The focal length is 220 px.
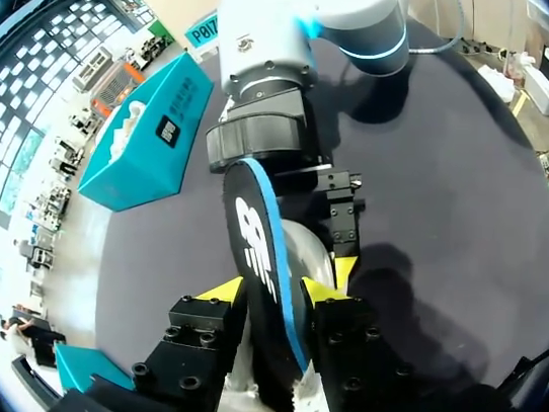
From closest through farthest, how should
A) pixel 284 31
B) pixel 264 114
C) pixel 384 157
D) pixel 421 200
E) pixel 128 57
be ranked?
pixel 264 114, pixel 284 31, pixel 421 200, pixel 384 157, pixel 128 57

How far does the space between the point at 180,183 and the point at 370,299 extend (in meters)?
0.373

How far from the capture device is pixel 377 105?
27.9cm

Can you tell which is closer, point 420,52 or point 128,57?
point 420,52

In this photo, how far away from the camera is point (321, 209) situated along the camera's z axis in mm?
254

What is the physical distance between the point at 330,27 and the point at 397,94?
18.7 cm

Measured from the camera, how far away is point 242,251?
0.439 ft

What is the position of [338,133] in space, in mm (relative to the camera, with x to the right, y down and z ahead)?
(94, -105, 289)

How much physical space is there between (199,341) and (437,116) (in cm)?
36.2

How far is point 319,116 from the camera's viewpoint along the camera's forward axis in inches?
12.47

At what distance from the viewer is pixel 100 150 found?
446 millimetres

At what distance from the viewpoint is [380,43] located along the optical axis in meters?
0.158

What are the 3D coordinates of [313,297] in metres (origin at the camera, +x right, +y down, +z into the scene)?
(0.018, 0.043, 0.094)

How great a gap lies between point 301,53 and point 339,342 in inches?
8.01

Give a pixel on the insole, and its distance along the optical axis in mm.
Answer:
(254,223), 111 mm

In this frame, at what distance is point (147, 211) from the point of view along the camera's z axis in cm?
41.2

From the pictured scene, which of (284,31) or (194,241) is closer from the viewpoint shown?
(284,31)

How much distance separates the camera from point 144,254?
0.362m
